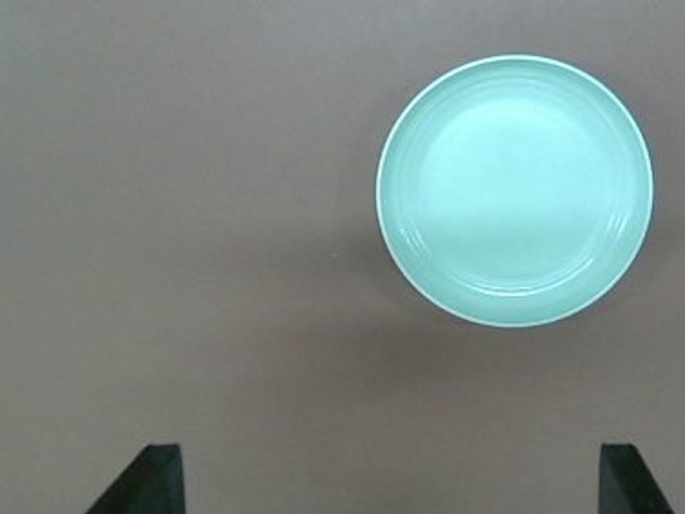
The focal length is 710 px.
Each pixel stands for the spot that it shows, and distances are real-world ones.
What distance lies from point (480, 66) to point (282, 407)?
1.011 feet

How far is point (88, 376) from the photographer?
1.973 feet

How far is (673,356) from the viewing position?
0.525 m

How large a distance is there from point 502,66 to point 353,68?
10.9cm

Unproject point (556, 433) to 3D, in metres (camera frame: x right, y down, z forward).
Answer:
(0.170, 0.140, 0.554)

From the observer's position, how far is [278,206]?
1.779 ft

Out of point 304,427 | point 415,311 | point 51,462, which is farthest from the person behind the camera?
point 51,462

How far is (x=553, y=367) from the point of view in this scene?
54.1cm

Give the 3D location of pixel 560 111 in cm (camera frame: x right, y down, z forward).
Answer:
(15.7, -10.5, 48.6)

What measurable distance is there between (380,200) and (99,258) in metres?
0.229

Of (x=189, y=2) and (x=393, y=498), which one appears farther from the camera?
(x=393, y=498)

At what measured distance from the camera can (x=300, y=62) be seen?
513 millimetres

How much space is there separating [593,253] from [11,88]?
17.75 inches

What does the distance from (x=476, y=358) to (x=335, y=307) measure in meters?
0.117

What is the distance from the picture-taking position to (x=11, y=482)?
0.635 m

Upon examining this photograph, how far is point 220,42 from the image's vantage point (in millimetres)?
518

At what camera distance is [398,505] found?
59.0cm

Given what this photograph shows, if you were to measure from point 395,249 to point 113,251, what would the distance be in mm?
222

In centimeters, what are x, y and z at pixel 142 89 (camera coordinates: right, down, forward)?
(-14.7, -12.5, 53.6)

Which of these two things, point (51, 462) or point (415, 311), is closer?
point (415, 311)

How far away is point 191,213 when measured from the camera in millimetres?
554

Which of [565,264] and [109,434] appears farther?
[109,434]

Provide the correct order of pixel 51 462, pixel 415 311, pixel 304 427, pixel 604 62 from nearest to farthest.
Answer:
1. pixel 604 62
2. pixel 415 311
3. pixel 304 427
4. pixel 51 462
